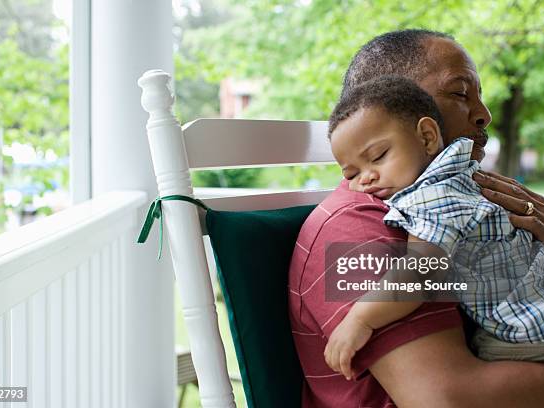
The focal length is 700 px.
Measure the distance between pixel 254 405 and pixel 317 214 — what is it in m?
0.31

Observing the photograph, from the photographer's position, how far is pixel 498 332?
96 cm

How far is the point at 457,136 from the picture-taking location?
1190 millimetres

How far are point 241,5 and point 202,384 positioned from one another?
269 inches

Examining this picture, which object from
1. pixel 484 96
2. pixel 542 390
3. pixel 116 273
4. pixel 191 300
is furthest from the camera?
pixel 484 96

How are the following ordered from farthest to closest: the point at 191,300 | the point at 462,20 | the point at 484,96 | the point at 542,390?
the point at 484,96, the point at 462,20, the point at 191,300, the point at 542,390

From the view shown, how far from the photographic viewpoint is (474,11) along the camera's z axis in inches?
249

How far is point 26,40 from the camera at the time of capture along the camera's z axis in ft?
12.2

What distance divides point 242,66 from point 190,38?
1.69 m

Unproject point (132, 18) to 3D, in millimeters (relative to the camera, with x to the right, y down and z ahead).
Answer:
(-385, -512, 1932)

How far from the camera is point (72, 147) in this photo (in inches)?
88.2

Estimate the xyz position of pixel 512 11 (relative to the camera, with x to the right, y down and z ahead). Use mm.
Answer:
(1966, -1573, 5732)

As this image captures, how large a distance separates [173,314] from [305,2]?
526 centimetres

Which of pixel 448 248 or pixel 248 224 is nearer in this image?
pixel 448 248

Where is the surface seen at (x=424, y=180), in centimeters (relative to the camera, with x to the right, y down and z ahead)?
(21, -3, 99)

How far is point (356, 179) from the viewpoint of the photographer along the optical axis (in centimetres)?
106

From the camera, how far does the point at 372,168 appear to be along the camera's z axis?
1.04 metres

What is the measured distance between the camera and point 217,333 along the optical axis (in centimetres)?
111

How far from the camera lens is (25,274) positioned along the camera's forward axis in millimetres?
961

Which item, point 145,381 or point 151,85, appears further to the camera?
point 145,381

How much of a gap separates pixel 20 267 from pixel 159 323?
3.92 feet

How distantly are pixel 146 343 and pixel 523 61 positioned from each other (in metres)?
7.05

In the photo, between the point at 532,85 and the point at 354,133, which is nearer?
the point at 354,133
